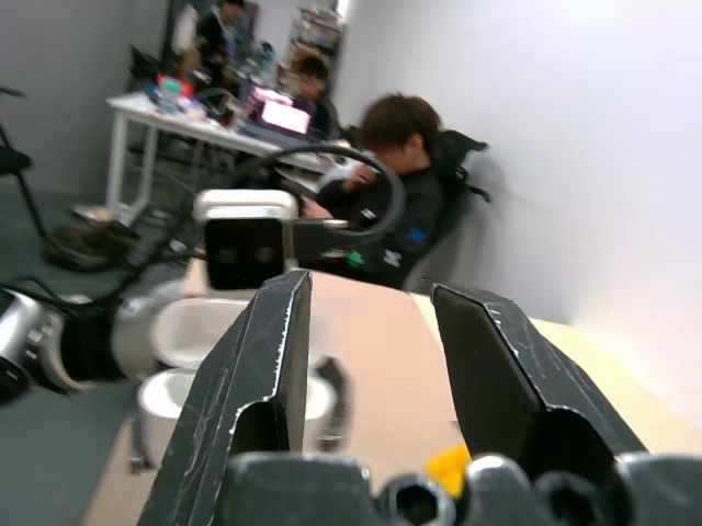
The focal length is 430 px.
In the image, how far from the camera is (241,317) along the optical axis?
7.4cm

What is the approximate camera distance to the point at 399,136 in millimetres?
1101

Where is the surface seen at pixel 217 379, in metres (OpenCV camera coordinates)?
(-0.018, 0.017, 0.062)

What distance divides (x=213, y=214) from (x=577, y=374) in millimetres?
173

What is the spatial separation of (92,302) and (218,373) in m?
0.305

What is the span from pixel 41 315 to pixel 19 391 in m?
0.051

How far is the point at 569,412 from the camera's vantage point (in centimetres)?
5.9

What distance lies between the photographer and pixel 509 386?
66 mm

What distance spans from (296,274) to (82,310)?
0.945 feet

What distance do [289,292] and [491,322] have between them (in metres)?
0.036

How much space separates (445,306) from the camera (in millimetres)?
93

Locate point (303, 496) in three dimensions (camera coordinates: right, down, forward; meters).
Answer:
(-0.004, 0.024, 0.044)

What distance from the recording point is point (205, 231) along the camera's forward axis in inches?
7.90

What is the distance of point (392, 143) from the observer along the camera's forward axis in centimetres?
111.0

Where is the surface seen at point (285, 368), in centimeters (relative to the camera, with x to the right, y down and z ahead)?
(-0.8, 1.5, 6.2)

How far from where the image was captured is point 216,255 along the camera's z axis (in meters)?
0.204

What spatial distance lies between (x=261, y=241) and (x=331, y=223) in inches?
1.61

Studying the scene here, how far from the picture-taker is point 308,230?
0.224m
